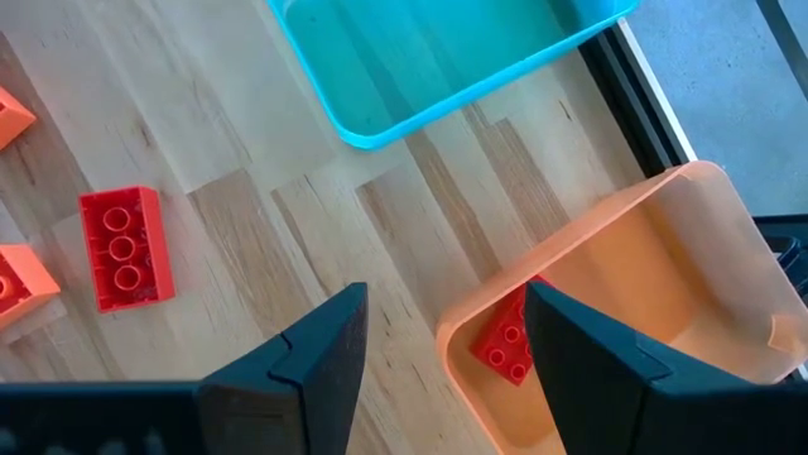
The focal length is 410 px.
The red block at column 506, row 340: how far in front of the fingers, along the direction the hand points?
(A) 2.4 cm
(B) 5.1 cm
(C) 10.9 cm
(C) 10.9 cm
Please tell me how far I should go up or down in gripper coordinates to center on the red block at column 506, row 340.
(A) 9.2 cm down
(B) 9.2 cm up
(A) 9.2 cm down
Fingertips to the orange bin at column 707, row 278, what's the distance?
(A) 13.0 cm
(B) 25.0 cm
(B) 25.0 cm
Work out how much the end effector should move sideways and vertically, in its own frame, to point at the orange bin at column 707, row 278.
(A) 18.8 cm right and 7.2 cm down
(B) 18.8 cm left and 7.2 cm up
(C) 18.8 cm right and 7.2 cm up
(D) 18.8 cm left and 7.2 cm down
(A) 18.8 cm right and 7.2 cm down
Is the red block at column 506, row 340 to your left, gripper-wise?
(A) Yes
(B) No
(B) No
